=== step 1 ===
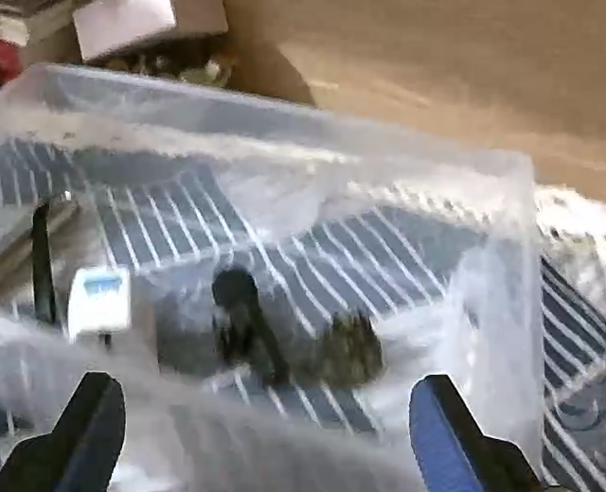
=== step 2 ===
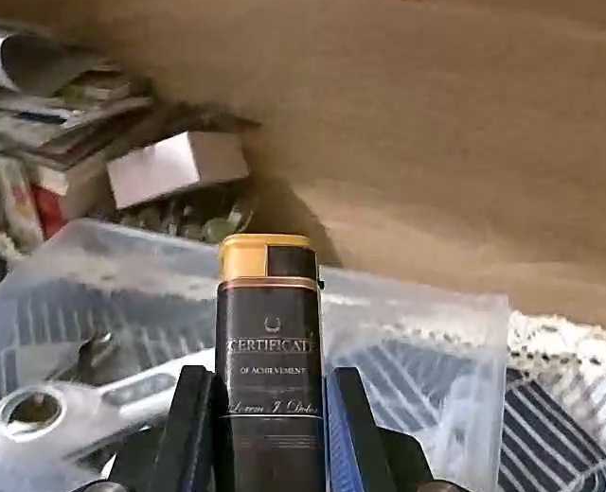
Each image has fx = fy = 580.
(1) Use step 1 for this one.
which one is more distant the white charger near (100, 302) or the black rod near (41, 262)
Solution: the black rod
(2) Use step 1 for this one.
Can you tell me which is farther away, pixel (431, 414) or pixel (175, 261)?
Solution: pixel (175, 261)
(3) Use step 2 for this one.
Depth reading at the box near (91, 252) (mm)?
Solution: about 358 millimetres
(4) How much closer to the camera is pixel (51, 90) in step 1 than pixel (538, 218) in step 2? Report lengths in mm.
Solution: 70 millimetres
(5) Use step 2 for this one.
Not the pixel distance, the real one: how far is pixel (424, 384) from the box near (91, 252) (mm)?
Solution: about 222 millimetres
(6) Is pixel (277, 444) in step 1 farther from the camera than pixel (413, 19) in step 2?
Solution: no
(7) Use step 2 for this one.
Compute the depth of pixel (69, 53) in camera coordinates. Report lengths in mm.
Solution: about 411 millimetres
